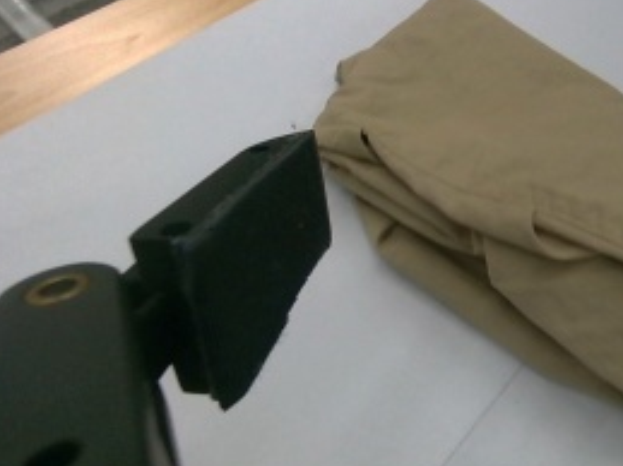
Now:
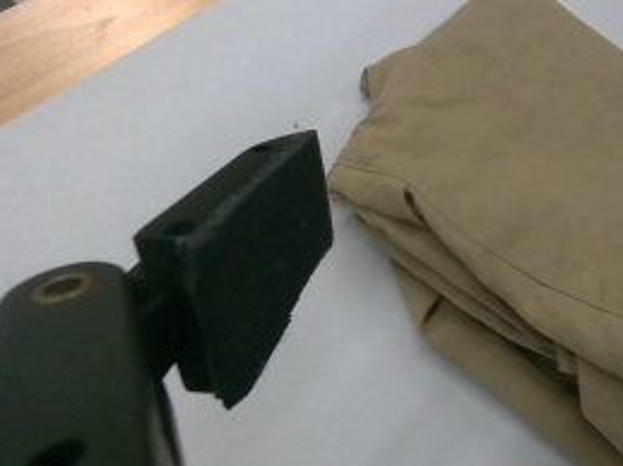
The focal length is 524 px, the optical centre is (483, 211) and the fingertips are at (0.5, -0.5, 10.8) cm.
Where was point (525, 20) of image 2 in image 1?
[462, 20]
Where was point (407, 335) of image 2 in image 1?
[367, 256]
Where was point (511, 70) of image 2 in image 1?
[450, 56]
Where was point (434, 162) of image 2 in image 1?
[388, 119]
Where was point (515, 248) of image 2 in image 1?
[444, 168]
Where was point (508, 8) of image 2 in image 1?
[449, 12]
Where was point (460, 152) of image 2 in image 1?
[408, 112]
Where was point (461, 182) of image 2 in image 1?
[409, 130]
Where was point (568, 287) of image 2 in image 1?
[479, 190]
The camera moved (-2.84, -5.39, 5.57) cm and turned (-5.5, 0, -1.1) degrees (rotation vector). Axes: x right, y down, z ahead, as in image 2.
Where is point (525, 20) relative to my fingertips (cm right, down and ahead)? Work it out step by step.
In image 1: (462, 20)
Lens distortion: small
Corrected for the turn = (462, 20) rotated by (5.5, 0, 1.1) degrees = (465, -40)
Shift in x = 465 − 525 = -60 px
Pixels from centre = 465 − 483 = -18 px
Depth = (focal length × move right − pixels from centre × move ahead) / shift = (524 × (-2.84) − (-18) × 5.57) / (-60) = (-1488.16 − (-100.26)) / (-60) = -1387.9 / (-60) = 23.1 cm
Right of the camera = (x − centre x) × depth / focal length = (525 − 483) × 23.1 / 524 = 1.9 cm
Down from the camera = (y − centre y) × depth / focal length = (20 − 211) × 23.1 / 524 = -8.4 cm
Offset = (right, down, depth) − fingertips = (1.9, -8.4, 23.1) − (0.5, -0.5, 10.8) = (1.4, -7.9, 12.3) cm
Between the fingers? no
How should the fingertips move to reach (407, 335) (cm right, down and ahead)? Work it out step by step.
In image 1: (367, 256)
Lens distortion: small
Corrected for the turn = (367, 256) rotated by (5.5, 0, 1.1) degrees = (367, 203)
Shift in y = 203 − 335 = -132 px
Pixels from centre = 203 − 211 = -8 px
Depth = (focal length × move down − pixels from centre × move ahead) / shift = (524 × (-5.39) − (-8) × 5.57) / (-132) = (-2824.36 − (-44.56)) / (-132) = -2779.8 / (-132) = 21.1 cm
Right of the camera = (x − centre x) × depth / focal length = (407 − 483) × 21.1 / 524 = -3.1 cm
Down from the camera = (y − centre y) × depth / focal length = (335 − 211) × 21.1 / 524 = 5.0 cm
Offset = (right, down, depth) − fingertips = (-3.1, 5.0, 21.1) − (0.5, -0.5, 10.8) = (-3.6, 5.5, 10.3) cm
Between the fingers? no
